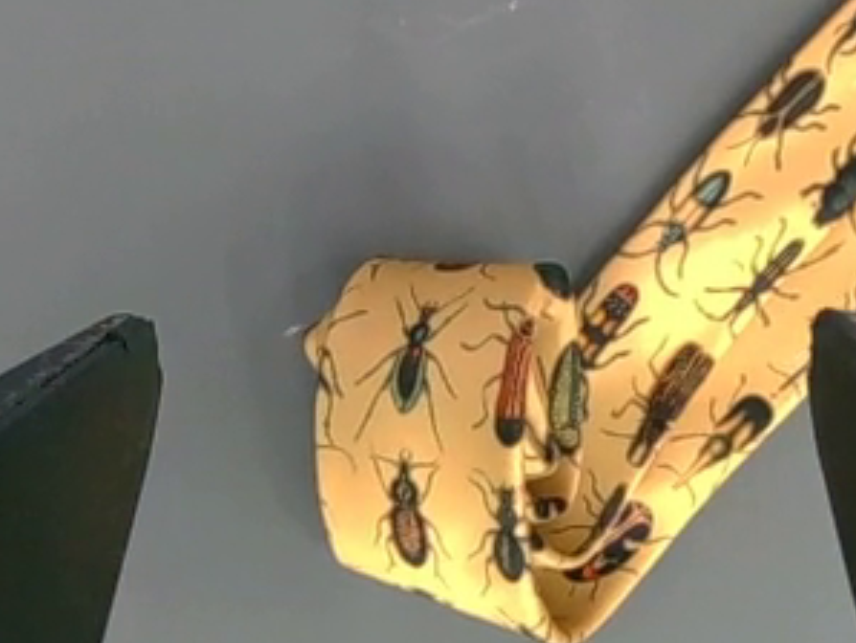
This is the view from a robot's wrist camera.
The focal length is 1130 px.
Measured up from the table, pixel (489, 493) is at 2 inches.
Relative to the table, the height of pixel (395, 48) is 0 inches.
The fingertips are 4 inches off the table.
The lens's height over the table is 10 inches.
